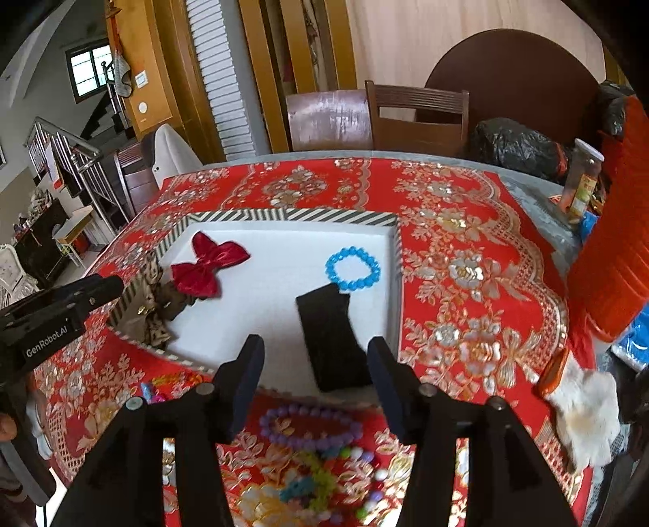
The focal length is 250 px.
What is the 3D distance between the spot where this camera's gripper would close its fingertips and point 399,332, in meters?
0.087

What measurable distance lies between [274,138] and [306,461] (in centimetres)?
120.3

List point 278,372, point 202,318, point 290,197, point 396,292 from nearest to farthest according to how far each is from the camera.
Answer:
point 278,372 < point 396,292 < point 202,318 < point 290,197

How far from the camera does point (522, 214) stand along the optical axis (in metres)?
0.314

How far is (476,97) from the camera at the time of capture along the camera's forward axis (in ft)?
2.017

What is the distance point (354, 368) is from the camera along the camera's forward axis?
176 mm

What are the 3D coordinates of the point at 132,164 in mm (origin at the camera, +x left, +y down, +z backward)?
(881, -550, -881)

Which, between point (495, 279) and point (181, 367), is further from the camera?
point (495, 279)

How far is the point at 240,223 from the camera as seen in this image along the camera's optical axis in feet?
1.178

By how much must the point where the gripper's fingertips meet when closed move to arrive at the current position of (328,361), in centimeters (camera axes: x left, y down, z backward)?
(-1.0, 2.5, -4.5)

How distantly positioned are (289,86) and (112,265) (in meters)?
1.055

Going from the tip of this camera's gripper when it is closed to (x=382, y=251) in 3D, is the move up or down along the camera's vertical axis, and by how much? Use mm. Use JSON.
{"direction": "up", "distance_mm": 68}

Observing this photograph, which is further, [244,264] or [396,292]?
[244,264]

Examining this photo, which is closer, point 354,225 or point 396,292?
point 396,292

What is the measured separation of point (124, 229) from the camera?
493 millimetres

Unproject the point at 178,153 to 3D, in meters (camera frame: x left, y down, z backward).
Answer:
(0.567, -0.518, -0.836)

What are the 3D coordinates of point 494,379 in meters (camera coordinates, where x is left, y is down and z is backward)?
(-0.167, 0.094, -0.170)

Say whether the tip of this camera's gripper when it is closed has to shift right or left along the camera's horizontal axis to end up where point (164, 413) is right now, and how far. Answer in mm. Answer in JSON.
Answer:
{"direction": "left", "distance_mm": 51}

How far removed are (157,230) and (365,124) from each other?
804mm

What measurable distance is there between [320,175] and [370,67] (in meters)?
0.799

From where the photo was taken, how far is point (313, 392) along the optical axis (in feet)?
0.638

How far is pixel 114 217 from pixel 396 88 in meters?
2.483

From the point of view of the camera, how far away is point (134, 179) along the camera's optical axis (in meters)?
0.918

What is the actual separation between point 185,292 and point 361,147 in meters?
0.883

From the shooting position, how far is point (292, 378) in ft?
0.675

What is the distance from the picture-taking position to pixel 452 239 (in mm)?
300

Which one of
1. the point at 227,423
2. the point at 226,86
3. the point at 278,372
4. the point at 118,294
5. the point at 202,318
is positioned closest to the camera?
the point at 227,423
